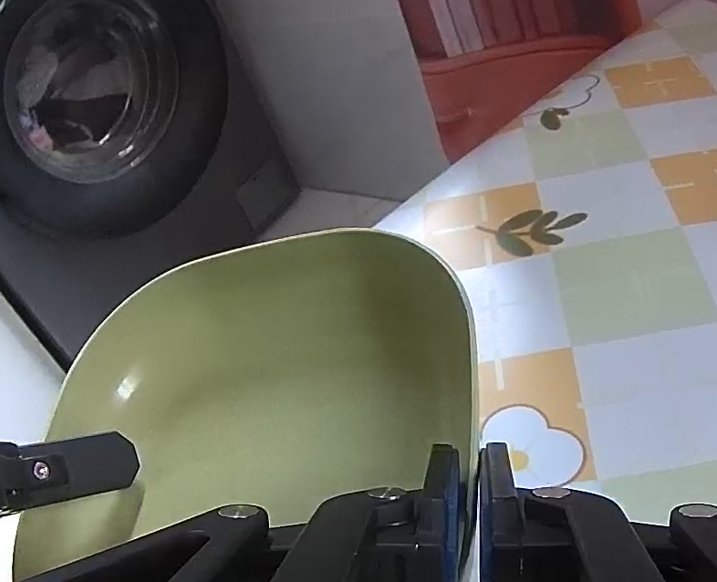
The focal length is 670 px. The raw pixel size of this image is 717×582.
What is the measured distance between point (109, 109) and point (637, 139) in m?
1.128

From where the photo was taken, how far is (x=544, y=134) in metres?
0.350

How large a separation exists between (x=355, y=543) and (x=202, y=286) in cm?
14.2

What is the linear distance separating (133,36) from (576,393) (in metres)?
1.138

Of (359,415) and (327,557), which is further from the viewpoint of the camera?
(359,415)

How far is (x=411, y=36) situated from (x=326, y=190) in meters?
0.843

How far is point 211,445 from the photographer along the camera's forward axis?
0.659ft

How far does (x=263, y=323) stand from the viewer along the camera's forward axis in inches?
8.15

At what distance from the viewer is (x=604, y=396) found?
21.8 cm

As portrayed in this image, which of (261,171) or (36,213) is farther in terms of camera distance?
(261,171)

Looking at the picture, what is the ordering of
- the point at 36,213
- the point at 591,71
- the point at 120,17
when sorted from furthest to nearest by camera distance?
the point at 120,17 → the point at 36,213 → the point at 591,71

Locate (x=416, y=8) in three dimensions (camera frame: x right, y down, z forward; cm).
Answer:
(4.7, -25.9, 58.9)

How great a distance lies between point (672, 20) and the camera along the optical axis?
0.423 metres

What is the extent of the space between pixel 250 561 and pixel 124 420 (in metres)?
0.140

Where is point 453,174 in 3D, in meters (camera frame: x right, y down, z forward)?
(0.049, -0.061, 0.351)

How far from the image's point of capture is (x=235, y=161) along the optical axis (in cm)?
132.5

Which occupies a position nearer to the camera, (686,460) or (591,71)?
(686,460)

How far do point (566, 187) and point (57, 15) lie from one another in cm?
103.1

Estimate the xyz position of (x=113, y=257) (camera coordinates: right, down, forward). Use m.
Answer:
(-0.436, -0.059, 1.155)

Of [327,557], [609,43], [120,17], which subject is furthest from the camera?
[120,17]

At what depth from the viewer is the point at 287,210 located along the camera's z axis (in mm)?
1444

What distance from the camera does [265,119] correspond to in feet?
4.478

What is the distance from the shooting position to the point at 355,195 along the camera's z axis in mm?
1396
